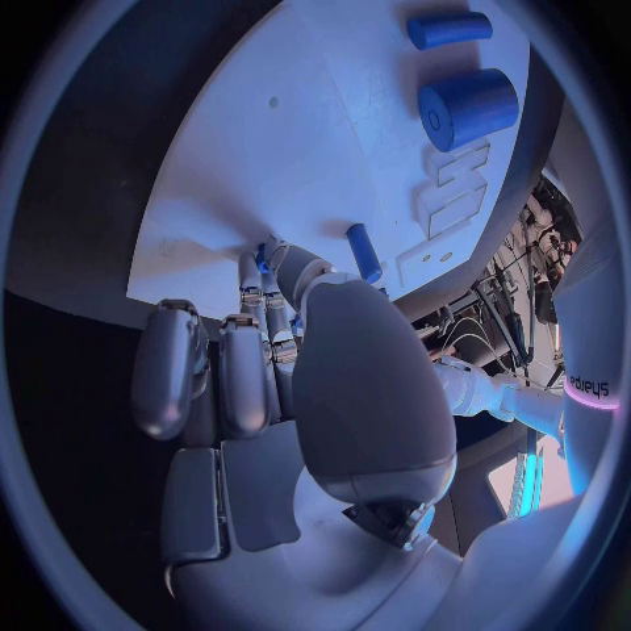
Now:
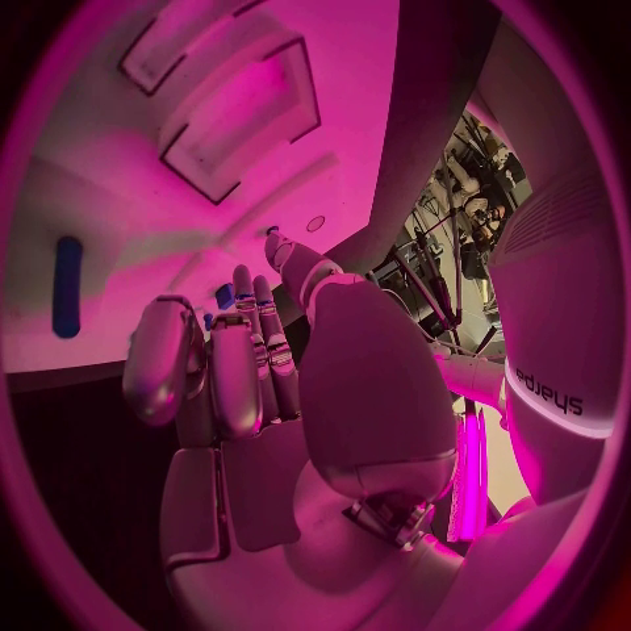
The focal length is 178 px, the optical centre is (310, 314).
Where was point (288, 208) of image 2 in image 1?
[439, 246]
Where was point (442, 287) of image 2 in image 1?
[517, 323]
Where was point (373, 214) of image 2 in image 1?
[472, 253]
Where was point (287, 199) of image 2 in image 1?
[441, 240]
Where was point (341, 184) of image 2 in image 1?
[464, 234]
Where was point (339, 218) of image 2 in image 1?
[455, 255]
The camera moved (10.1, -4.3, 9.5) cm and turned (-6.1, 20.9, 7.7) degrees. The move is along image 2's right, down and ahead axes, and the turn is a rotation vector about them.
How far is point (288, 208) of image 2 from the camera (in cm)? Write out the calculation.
Same point in image 1: (439, 246)
Lens distortion: too large to triangulate
Estimated depth: about 14.1 cm
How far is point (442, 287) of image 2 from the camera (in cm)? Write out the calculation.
Same point in image 1: (517, 323)
Lens distortion: too large to triangulate
Estimated depth: about 57.8 cm
